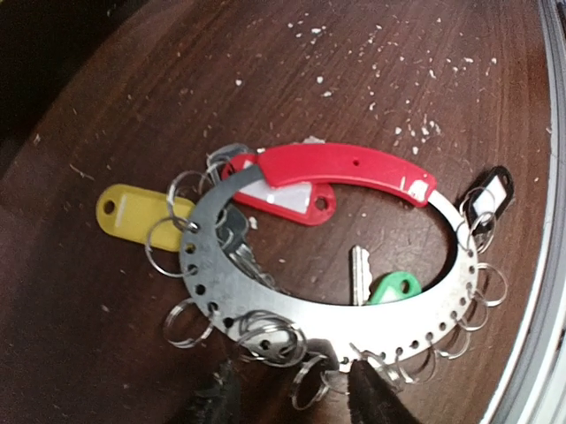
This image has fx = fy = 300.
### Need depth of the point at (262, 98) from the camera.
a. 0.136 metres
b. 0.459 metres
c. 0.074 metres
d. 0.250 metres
a. 0.136 metres

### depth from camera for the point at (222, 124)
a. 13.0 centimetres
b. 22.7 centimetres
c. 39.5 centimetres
a. 13.0 centimetres

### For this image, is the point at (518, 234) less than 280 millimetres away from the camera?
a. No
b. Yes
b. Yes

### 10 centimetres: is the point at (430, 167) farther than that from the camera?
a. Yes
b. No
a. Yes

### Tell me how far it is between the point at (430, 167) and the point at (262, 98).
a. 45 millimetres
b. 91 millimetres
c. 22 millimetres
b. 91 millimetres

